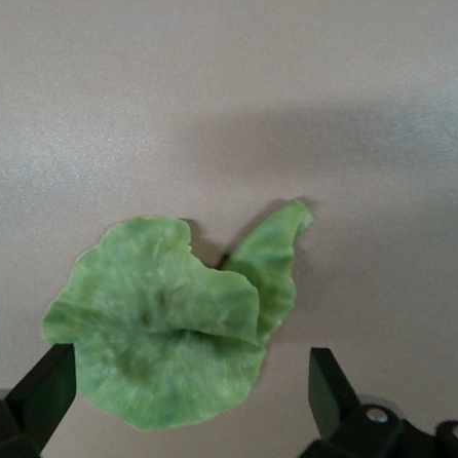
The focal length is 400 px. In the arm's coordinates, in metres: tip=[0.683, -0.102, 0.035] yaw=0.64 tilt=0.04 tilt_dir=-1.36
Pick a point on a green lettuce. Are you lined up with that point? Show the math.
Green lettuce: pixel (167, 332)
Going straight down, the gripper lands at: (197, 336)
Error right in the image ≈ -0.015 m
Error up in the image ≈ 0.001 m
Image right, in the arm's axes = (cos(yaw), sin(yaw)) = (cos(0.64), sin(0.64)) = (0.802, 0.597)
Image up, in the arm's axes = (-sin(yaw), cos(yaw)) = (-0.597, 0.802)
Move = error right × image right + error up × image up = -0.015 × (0.802, 0.597) + 0.001 × (-0.597, 0.802) = (-0.013, -0.008) m
New position = tip + move = (0.683, -0.102) + (-0.013, -0.008) = (0.670, -0.110) m
Length of the move = √((-0.013)² + (-0.008)²) = 0.015 m
Lined up (within 0.02 m)? 0.015 < 0.02, so yes
